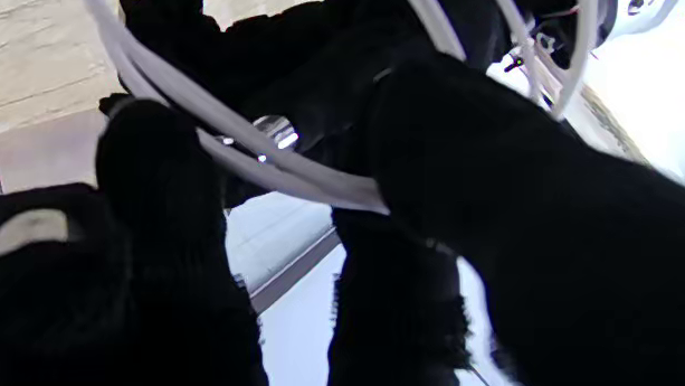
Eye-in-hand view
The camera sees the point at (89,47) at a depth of 485 mm.
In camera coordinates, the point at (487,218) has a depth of 76 mm.
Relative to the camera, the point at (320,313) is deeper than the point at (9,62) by 456 mm.
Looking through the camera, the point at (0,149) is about 554 mm away.
